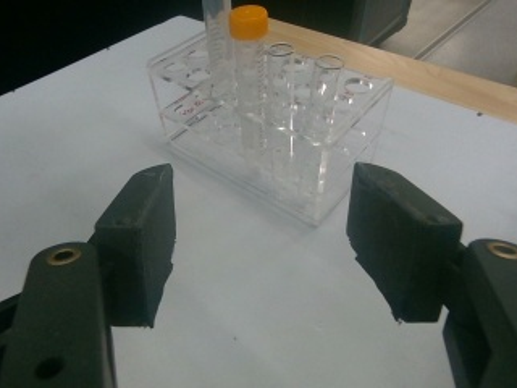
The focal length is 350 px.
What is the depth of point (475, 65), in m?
1.695
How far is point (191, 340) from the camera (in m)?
0.192
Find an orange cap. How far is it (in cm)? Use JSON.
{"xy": [247, 18], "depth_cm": 18.0}
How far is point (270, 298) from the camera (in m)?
0.206
